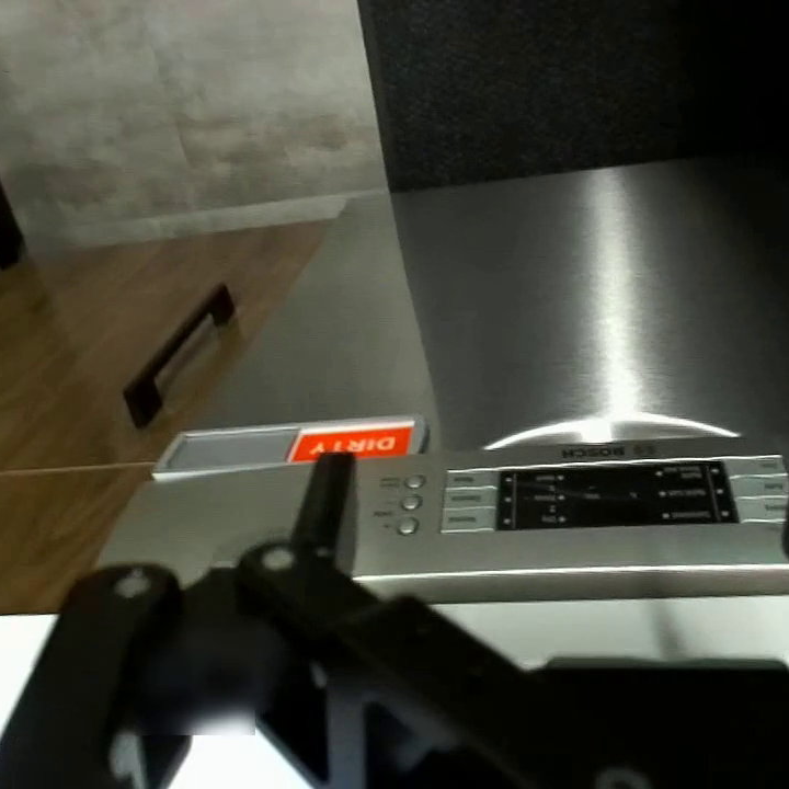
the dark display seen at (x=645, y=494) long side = 11.9cm
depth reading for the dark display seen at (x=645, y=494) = 42.2cm
